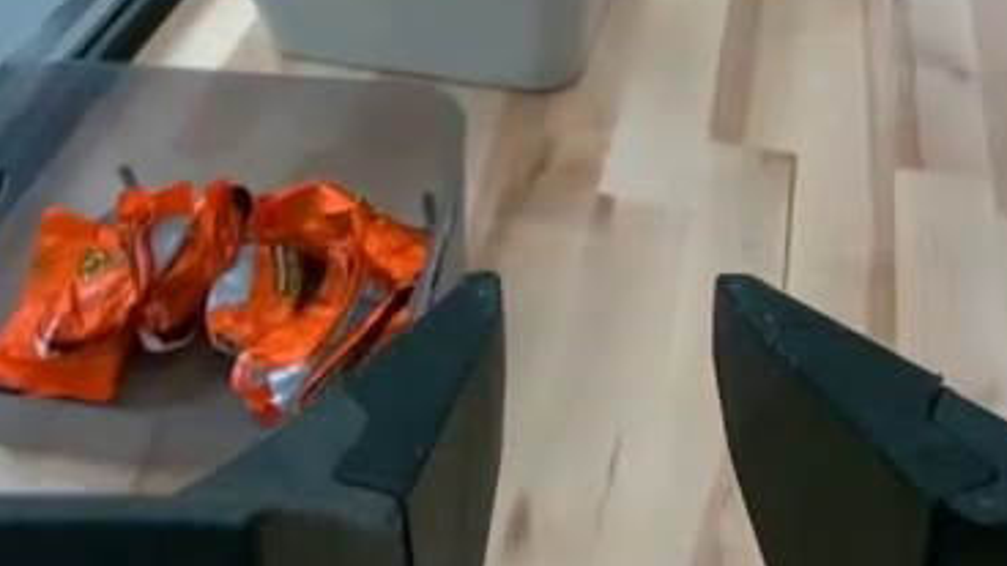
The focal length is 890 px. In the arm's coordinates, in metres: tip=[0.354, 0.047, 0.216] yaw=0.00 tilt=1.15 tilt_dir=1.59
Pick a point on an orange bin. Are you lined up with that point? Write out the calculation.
Orange bin: at (171, 272)
Going straight down, the gripper lands: below the image
Gap right in the image ≈ -0.159 m
Gap up in the image ≈ 0.151 m
Image right, in the arm's axes = (cos(yaw), sin(yaw)) = (cos(0.00), sin(0.00)) = (1.000, 0.000)
Image up, in the arm's axes = (-sin(yaw), cos(yaw)) = (0.000, 1.000)
Move = gap right · image right + gap up · image up = -0.159 · (1.000, 0.000) + 0.151 · (0.000, 1.000) = (-0.159, 0.151) m
Target = tip + move = (0.354, 0.047) + (-0.159, 0.151) = (0.195, 0.198) m
Distance to move = √((-0.159)² + 0.151²) = 0.219 m
Lined up (within 0.02 m)? 0.219 ≥ 0.02, so no
